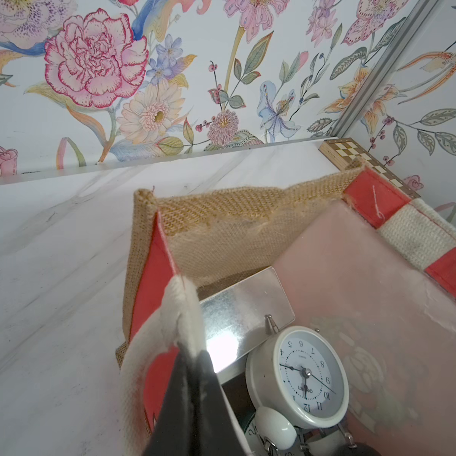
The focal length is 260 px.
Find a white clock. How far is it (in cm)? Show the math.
Location: (295, 371)
Opposite edges: (246, 377), (346, 377)
Span in the image = 346 - 246 = 100 px
Actual span: about 8.6 cm
Depth = focal length * actual span / span in the image = 260 * 8.6 / 100 = 22.4 cm
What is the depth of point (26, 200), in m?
0.391
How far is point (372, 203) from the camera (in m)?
0.189
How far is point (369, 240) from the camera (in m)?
0.198
